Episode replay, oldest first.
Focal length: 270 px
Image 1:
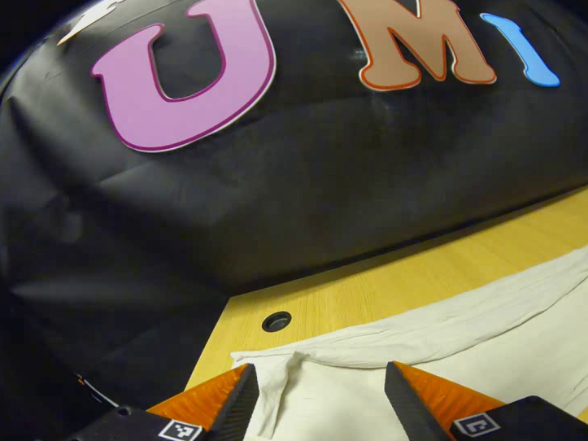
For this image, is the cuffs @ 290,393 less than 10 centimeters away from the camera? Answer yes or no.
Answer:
No
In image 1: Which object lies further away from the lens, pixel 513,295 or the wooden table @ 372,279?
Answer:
The wooden table @ 372,279
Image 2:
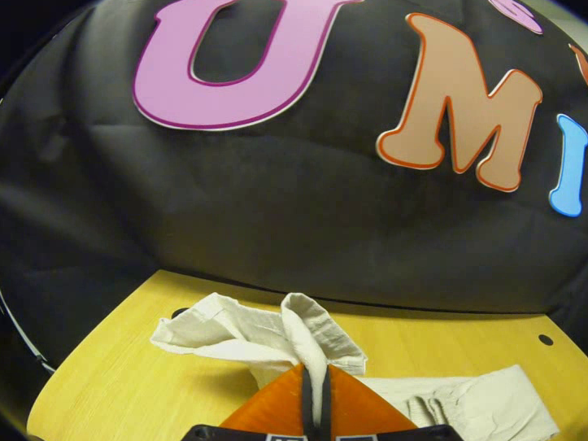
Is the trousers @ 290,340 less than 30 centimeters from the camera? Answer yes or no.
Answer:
Yes
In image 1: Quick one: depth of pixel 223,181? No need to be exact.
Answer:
Approximately 38 centimeters
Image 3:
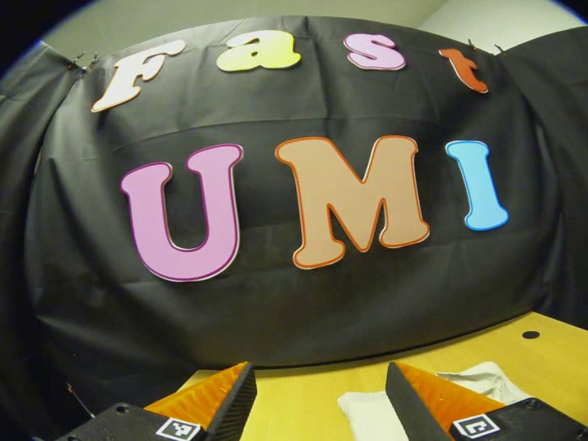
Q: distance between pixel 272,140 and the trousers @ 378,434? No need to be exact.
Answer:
Approximately 65 centimeters
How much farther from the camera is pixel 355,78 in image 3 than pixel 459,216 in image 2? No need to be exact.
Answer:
21 centimeters
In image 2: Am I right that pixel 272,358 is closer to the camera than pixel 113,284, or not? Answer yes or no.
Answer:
Yes
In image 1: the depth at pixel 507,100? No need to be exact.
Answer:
Approximately 32 centimeters
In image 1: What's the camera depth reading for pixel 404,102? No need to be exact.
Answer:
Approximately 34 centimeters
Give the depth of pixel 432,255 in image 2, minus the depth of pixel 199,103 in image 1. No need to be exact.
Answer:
6 centimeters
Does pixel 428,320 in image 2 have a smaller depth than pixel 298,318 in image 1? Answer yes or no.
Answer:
No
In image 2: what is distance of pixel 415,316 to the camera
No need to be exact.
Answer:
Approximately 45 centimeters
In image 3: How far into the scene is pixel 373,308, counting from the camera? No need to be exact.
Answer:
Approximately 51 centimeters
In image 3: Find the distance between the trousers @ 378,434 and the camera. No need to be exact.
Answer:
Approximately 25 centimeters
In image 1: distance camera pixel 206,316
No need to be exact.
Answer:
Approximately 50 centimeters
